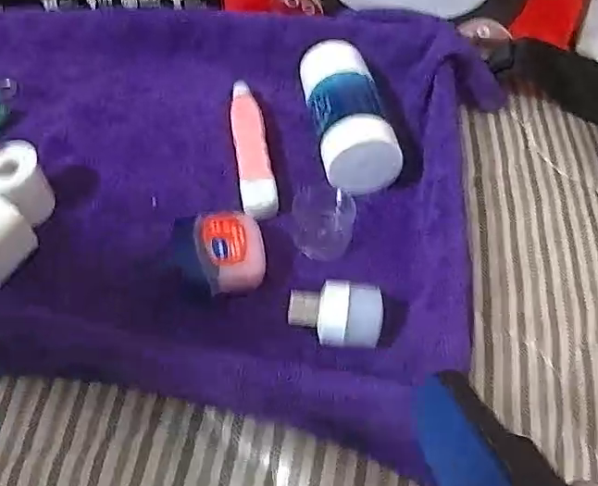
Nearer to camera: the point at <399, 256>, or the point at <32, 45>?
the point at <399, 256>
Estimate the extra distance from the camera to the point at <230, 314> compared with the point at <335, 398>. Use centimeters.
5.1 centimetres
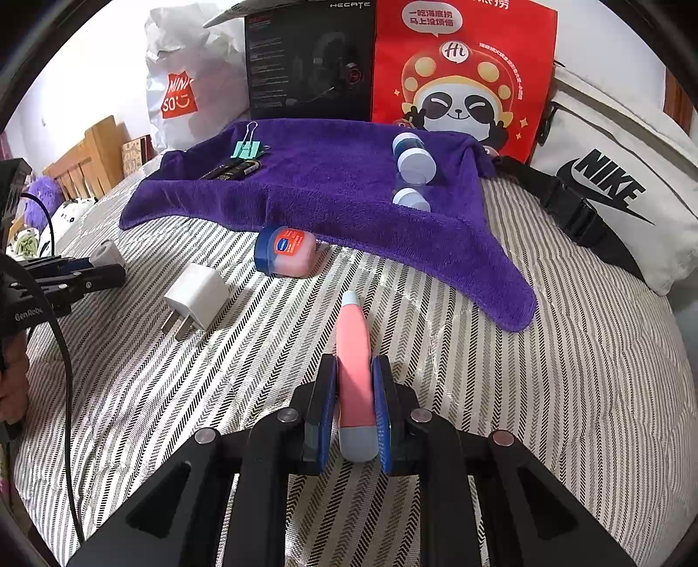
Nearer to camera: the point at <378, 395>, or the point at <188, 376>?
the point at <378, 395>
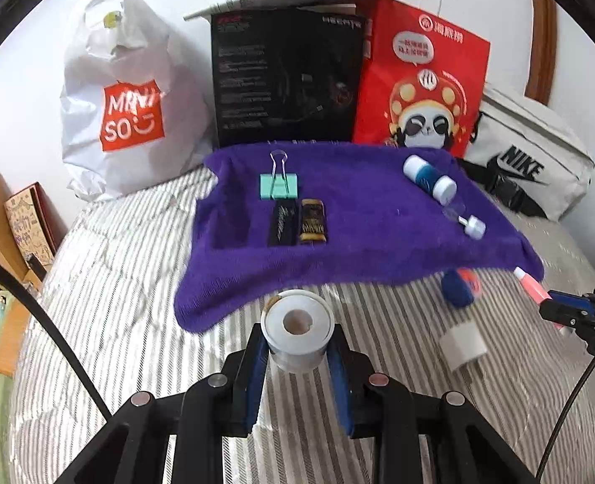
Nearer to camera: the point at <227, 154>, or the point at <340, 450>?
the point at <340, 450>
